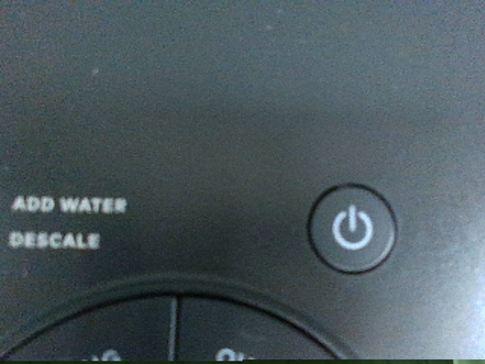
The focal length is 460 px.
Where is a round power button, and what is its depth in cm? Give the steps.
Location: (352, 223)
Edges: (322, 197), (383, 259)
Size in the image = √((383 − 322)² + (259 − 197)²) = 87 px
Real size ≈ 1.2 cm
Distance from the camera = focal length × real size ÷ size in the image = 460 × 1.2 ÷ 87 = 6.3 cm
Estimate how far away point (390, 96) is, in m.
0.068
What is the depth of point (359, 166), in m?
0.066
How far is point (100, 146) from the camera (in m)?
0.064
